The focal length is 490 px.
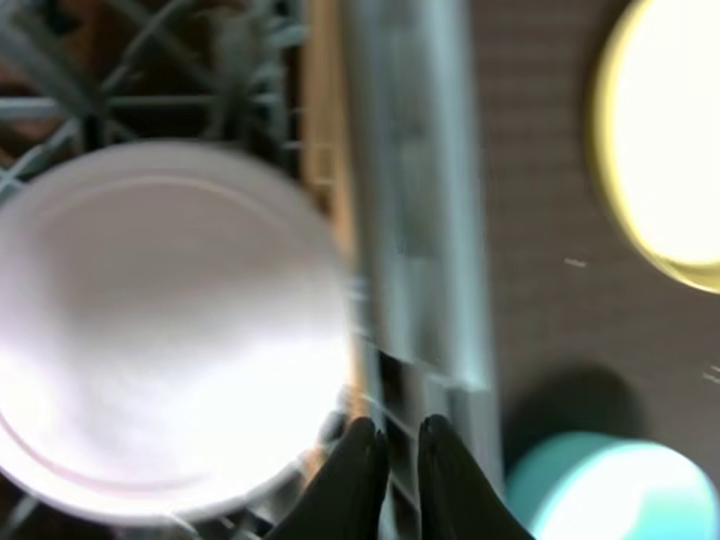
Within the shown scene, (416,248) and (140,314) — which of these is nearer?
(140,314)

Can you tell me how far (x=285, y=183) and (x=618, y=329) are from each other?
0.226 metres

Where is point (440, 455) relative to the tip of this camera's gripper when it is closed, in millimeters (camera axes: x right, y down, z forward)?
(7, -6, -22)

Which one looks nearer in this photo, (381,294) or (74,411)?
(74,411)

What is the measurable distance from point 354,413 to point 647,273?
19.2 centimetres

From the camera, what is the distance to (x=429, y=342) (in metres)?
0.161

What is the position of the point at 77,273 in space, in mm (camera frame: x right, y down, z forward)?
(-66, 1, 119)

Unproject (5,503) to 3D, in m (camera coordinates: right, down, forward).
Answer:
(-0.136, 0.090, 0.195)

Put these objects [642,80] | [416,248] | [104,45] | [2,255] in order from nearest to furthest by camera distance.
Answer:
[2,255] < [416,248] < [104,45] < [642,80]

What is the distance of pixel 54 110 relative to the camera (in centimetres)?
18.5

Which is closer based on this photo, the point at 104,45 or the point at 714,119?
the point at 104,45

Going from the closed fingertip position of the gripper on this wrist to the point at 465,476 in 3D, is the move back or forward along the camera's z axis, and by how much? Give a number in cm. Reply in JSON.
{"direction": "back", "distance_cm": 2.8}

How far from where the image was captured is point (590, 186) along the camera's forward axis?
0.856 ft

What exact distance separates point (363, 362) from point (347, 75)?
122mm

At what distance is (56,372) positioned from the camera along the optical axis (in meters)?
0.118

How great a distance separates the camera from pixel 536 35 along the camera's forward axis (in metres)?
0.246

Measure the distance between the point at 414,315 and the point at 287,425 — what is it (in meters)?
0.059

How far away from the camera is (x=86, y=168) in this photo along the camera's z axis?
0.394ft

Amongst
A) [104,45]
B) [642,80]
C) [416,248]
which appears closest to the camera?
[416,248]

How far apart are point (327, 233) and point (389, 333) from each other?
0.229 feet

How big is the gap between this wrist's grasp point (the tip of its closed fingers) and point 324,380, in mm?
45

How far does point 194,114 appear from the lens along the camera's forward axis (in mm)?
198

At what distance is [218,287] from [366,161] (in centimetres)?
9.0

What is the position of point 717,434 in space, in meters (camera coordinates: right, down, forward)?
(0.234, 0.108, 0.300)

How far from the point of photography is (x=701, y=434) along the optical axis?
0.296 metres

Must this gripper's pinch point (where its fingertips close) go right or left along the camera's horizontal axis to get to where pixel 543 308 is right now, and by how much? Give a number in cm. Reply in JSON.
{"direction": "right", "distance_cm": 9.4}

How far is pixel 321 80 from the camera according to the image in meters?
0.212
